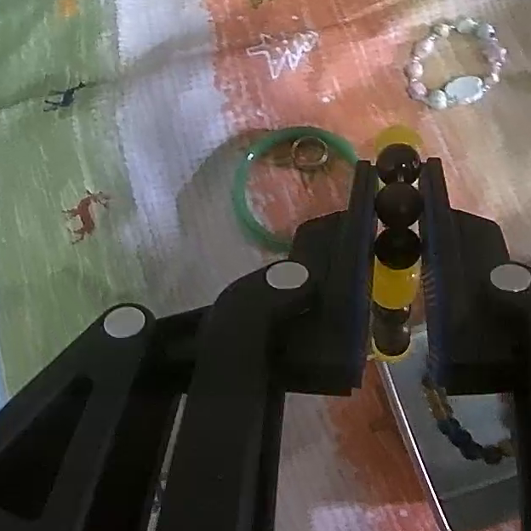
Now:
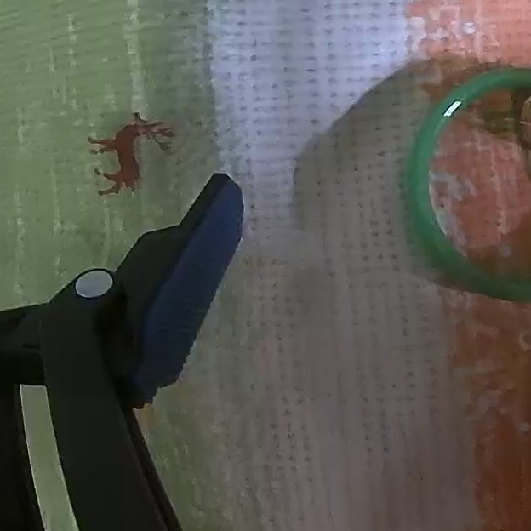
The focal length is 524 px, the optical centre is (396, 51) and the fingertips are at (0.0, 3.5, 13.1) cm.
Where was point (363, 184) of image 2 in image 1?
[214, 207]
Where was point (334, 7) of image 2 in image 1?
[183, 113]
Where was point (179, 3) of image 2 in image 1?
[102, 125]
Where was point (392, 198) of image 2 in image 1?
[230, 212]
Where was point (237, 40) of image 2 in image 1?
[136, 140]
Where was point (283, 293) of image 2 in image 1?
[181, 278]
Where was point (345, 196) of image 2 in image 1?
[206, 215]
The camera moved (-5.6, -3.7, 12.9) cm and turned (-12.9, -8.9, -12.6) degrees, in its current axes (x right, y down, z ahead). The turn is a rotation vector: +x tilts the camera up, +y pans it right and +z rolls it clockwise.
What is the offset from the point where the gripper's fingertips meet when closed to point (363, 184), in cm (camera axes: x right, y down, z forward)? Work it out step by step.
In image 1: (214, 207)
Lens distortion: too large to triangulate
Depth ≈ 15.4 cm
Right of the camera = (x − centre x) × depth ÷ focal length = (363 − 396) × 15.4 ÷ 524 = -1.0 cm
Down from the camera = (y − centre y) × depth ÷ focal length = (184 − 51) × 15.4 ÷ 524 = 3.9 cm
Offset = (right, down, depth) − fingertips = (-1.0, 3.9, 15.4) − (0.0, 3.5, 13.1) = (-1.0, 0.4, 2.3) cm
Between the fingers? no
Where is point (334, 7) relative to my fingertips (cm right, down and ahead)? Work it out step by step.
In image 1: (183, 113)
Lens distortion: too large to triangulate
Depth ≈ 16.5 cm
Right of the camera = (x − centre x) × depth ÷ focal length = (334 − 396) × 16.5 ÷ 524 = -2.0 cm
Down from the camera = (y − centre y) × depth ÷ focal length = (7 − 51) × 16.5 ÷ 524 = -1.4 cm
Offset = (right, down, depth) − fingertips = (-2.0, -1.4, 16.5) − (0.0, 3.5, 13.1) = (-2.0, -4.9, 3.4) cm
Between the fingers? no
